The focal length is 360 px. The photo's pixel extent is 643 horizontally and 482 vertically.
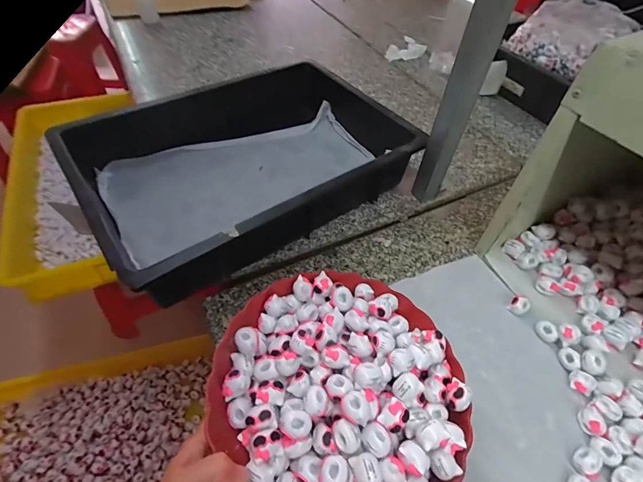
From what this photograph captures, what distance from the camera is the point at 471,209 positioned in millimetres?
581

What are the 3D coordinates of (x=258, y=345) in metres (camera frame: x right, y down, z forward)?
(-0.062, 0.102, 0.350)

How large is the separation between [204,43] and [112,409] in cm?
97.7

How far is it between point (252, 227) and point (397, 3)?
45.01 inches

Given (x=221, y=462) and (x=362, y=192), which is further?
(x=362, y=192)

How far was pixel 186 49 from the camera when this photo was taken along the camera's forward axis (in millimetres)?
868

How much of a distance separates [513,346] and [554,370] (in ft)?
0.154

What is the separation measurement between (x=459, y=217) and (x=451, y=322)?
19.4cm

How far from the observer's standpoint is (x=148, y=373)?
1.041 metres

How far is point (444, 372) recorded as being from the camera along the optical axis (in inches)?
14.01

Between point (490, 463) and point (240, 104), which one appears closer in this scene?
point (490, 463)

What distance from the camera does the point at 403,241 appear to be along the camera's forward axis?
52.9 cm

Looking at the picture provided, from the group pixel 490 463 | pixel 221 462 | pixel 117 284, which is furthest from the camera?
pixel 117 284

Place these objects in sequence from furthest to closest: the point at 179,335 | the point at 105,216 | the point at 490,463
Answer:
the point at 179,335 → the point at 105,216 → the point at 490,463

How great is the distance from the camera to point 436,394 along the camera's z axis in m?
0.331

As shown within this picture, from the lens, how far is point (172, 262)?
1.174 ft

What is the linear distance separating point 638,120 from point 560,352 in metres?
0.263

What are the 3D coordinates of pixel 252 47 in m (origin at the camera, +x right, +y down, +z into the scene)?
(-0.178, -0.497, 0.916)

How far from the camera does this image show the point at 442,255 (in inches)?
20.30

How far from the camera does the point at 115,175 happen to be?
20.92 inches

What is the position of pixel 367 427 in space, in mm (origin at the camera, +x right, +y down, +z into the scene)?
(39, 157, 300)

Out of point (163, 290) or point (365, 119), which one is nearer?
point (163, 290)

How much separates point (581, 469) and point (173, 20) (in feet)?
4.041
